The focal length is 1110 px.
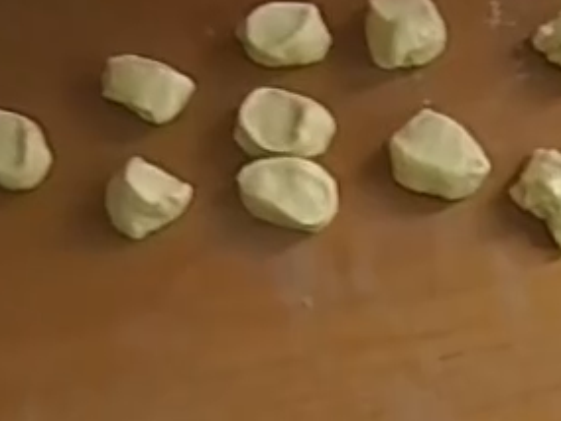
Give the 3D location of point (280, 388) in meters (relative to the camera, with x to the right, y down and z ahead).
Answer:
(0.000, 0.090, 0.558)

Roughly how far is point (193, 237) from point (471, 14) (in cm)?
19.3

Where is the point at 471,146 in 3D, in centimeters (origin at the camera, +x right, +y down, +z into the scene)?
(9.7, -3.3, 56.3)

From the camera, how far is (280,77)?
0.595 meters

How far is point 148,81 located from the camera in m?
0.581

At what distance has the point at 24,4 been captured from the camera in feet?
2.021

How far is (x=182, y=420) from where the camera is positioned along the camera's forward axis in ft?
1.837

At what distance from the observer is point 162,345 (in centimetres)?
57.1

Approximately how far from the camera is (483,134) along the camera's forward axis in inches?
22.99

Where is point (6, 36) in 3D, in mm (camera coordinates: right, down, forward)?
(-149, -95, 608)

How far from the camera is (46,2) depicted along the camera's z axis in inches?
24.26

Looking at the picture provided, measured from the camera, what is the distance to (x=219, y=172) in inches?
23.06

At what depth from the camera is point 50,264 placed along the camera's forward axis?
578 mm

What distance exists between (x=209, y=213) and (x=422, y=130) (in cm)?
11.8
